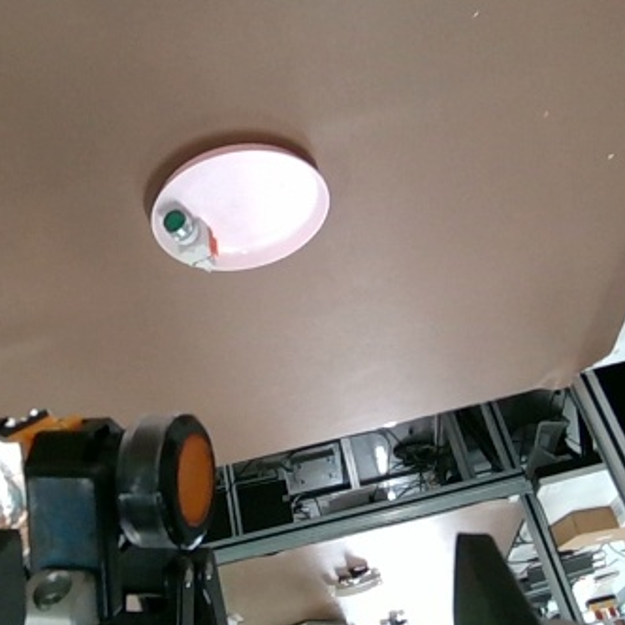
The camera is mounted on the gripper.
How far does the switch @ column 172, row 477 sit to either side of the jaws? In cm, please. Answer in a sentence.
Measured left/right from the fingertips, the switch @ column 172, row 477 sits 3.0cm left.
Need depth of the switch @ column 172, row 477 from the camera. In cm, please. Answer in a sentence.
From the look of it, the switch @ column 172, row 477 is 26.1cm from the camera.
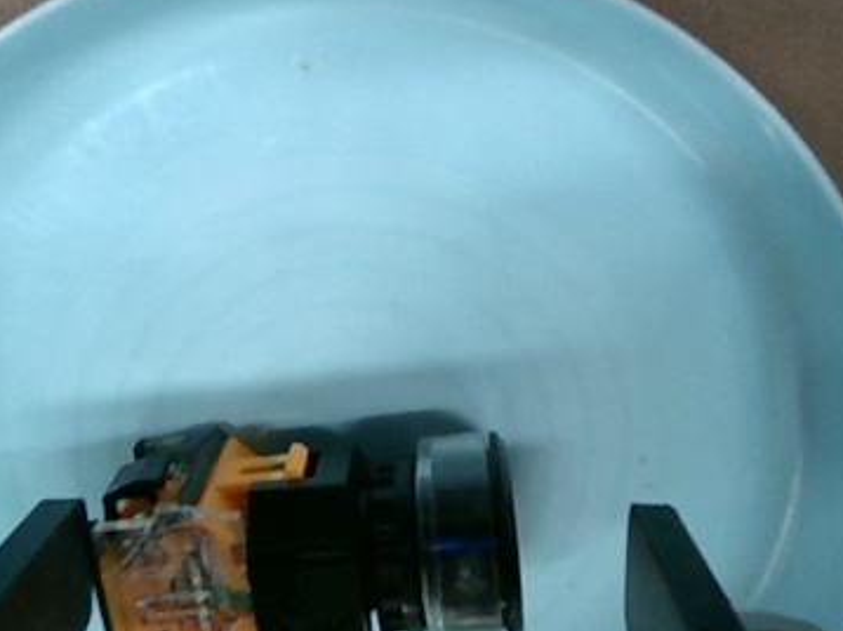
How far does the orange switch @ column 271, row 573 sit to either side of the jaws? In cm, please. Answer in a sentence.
Measured left/right from the fingertips, the orange switch @ column 271, row 573 sits 1.2cm left.
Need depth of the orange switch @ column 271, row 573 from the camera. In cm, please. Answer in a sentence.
From the look of it, the orange switch @ column 271, row 573 is 14.0cm from the camera.
